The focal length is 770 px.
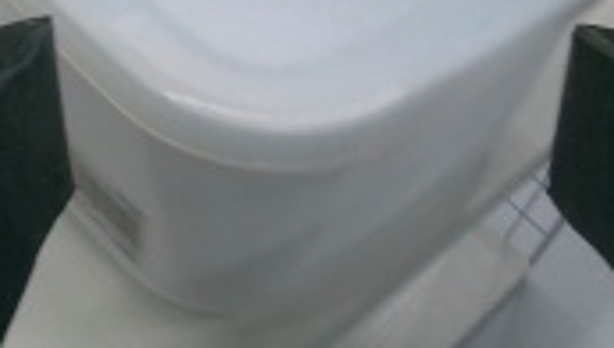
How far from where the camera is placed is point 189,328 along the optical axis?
0.538 ft

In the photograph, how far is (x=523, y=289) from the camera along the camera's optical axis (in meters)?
0.439

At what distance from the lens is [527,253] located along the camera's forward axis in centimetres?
45.5

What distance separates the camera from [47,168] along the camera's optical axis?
9.8cm

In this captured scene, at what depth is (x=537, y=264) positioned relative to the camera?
45.2 centimetres

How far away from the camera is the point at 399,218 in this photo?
7.37 inches

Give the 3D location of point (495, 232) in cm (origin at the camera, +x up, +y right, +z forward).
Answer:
(-3.2, 10.4, 44.2)

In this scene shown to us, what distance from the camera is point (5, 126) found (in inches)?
3.30

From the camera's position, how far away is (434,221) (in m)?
0.193

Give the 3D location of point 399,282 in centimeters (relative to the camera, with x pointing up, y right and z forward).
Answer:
(-2.5, 2.1, 18.5)

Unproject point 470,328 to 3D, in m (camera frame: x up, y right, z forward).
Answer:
(-0.076, 0.081, 0.401)

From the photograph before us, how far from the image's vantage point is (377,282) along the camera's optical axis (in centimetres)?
18.1
